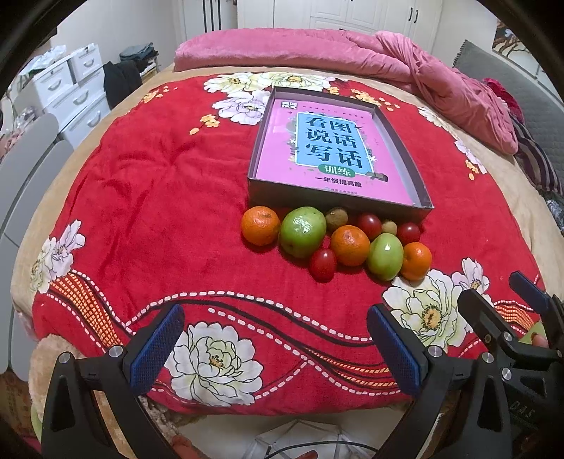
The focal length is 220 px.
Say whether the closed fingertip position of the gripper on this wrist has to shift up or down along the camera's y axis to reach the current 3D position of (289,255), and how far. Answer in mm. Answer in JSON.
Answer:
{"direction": "up", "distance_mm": 21}

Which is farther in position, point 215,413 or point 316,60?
point 316,60

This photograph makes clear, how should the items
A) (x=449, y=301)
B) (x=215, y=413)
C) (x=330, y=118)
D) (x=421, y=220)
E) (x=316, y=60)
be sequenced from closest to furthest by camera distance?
(x=215, y=413) → (x=449, y=301) → (x=421, y=220) → (x=330, y=118) → (x=316, y=60)

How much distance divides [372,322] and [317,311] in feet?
0.296

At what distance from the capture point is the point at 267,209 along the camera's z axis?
0.215m

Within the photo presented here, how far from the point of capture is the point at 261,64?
1.868 ft

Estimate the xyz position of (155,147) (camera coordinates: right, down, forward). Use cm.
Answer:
(-20.4, -15.7, 29.7)

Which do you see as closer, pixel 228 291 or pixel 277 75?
pixel 228 291

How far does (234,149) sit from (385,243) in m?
0.239

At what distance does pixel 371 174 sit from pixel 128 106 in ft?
2.141

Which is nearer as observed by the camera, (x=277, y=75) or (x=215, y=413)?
(x=215, y=413)

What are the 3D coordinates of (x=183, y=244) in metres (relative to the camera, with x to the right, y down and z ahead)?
(-0.098, 0.002, 0.211)

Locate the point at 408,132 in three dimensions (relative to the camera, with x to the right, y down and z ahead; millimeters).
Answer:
(285, -240, 370)

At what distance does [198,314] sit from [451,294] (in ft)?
0.910

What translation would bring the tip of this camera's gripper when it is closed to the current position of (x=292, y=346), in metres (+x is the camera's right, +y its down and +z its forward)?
(0.012, 0.055, 0.042)

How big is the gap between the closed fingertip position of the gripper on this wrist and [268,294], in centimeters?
6.4

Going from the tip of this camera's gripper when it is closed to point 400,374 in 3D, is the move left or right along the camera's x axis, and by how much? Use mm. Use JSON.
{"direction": "right", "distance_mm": 49}

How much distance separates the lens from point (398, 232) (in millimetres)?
229

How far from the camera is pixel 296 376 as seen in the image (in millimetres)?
164

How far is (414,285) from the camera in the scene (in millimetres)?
204

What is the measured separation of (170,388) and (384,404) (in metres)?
0.211

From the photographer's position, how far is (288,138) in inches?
12.20

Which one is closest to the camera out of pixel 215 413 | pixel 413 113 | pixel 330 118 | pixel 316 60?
pixel 215 413

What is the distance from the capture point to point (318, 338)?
0.176m

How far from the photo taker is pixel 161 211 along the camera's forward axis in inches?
8.90

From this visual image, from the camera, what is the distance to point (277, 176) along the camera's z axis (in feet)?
0.864

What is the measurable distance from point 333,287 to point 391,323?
0.119 m
